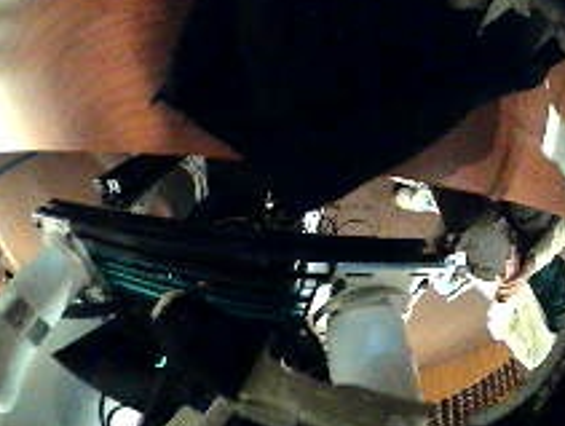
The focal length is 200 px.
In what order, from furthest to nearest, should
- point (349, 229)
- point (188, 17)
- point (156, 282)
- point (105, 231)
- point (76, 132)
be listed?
1. point (349, 229)
2. point (156, 282)
3. point (105, 231)
4. point (76, 132)
5. point (188, 17)

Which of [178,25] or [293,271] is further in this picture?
[293,271]

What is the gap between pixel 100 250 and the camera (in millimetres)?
209

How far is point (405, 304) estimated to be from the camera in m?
0.216

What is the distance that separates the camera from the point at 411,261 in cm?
20.1

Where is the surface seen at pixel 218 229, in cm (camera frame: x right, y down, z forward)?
(-7.1, 1.9, 21.8)

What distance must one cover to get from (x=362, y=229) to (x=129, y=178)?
1.066 m

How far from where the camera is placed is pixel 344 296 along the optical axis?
8.52 inches

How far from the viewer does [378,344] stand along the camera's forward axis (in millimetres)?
169

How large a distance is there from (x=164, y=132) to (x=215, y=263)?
0.529 ft

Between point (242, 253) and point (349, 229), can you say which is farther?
point (349, 229)

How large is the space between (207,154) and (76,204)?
1.016ft

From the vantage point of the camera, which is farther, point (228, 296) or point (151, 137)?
point (228, 296)

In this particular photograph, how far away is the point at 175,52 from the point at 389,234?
1228mm

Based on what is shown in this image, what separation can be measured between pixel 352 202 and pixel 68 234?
102.2 cm

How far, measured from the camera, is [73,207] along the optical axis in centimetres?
20.5

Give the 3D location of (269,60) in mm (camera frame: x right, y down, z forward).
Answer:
(-3, -56, 63)

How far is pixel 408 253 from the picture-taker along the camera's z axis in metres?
0.211

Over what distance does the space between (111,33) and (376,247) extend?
27.3 cm

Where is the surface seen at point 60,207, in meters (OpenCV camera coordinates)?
(-0.341, 0.003, 0.195)

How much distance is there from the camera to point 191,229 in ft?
0.699

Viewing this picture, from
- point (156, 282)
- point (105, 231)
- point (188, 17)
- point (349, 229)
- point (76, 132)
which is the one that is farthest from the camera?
point (349, 229)

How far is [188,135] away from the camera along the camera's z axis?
3.14 inches
